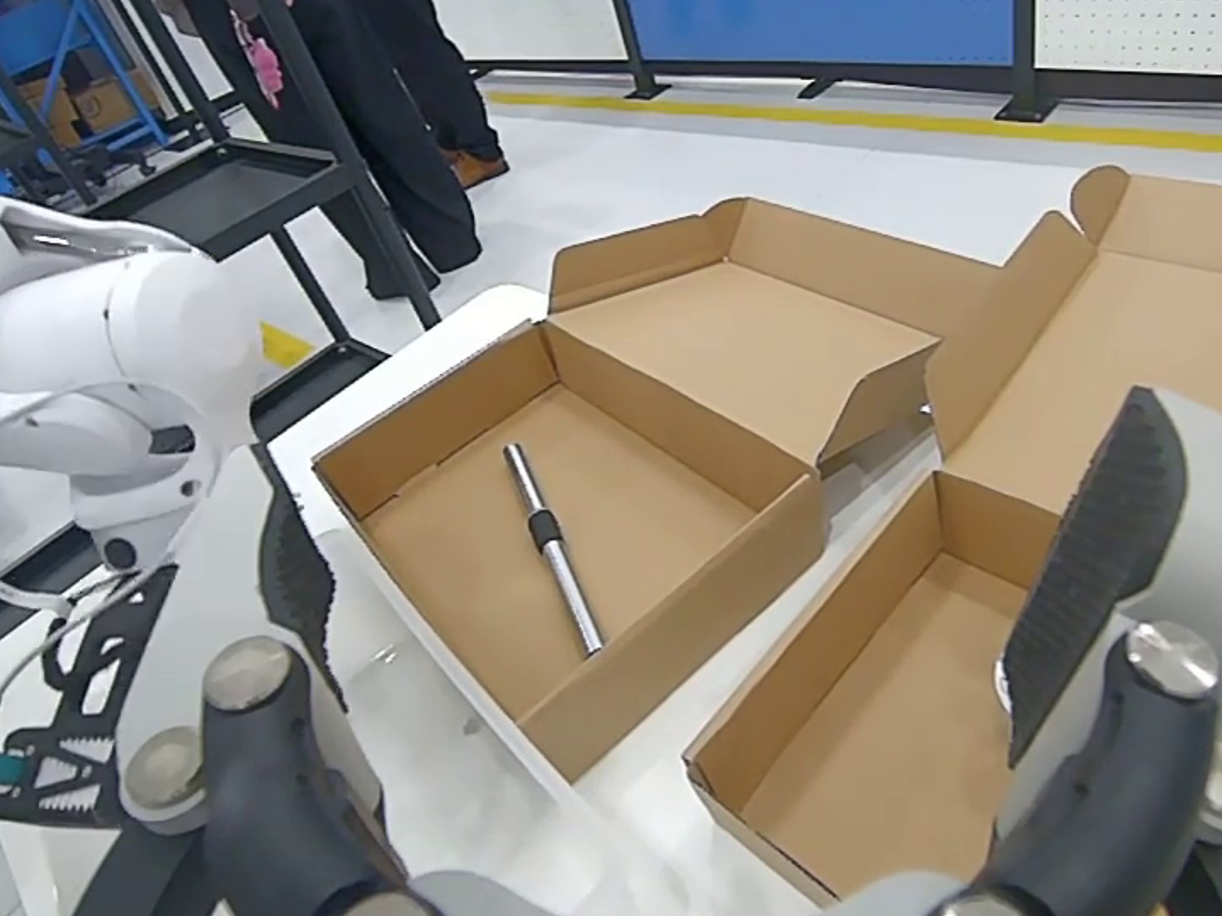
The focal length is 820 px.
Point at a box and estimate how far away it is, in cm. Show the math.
Location: (689, 520)
Opposite edges: (435, 629), (688, 398)
Size in pixels = √((688 − 435)² + (629 − 398)²) = 343 px
Actual size ≈ 21.5 cm
Depth = focal length × actual size ÷ size in pixels = 820 × 21.5 ÷ 343 = 51.4 cm
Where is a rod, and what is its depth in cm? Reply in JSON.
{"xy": [546, 527], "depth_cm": 54.4}
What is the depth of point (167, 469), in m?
0.361
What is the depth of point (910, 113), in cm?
225.4
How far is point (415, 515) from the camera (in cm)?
60.3
